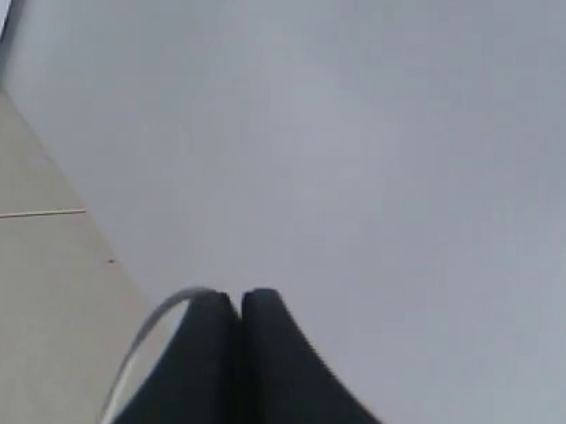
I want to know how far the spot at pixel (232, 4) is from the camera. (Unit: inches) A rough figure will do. 32in
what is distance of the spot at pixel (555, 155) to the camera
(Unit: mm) 554mm
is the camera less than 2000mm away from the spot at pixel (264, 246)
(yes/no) Yes
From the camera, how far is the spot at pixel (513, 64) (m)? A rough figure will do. 0.57m
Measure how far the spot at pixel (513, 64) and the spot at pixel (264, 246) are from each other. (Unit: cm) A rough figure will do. 35cm
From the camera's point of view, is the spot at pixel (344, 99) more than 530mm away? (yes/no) Yes
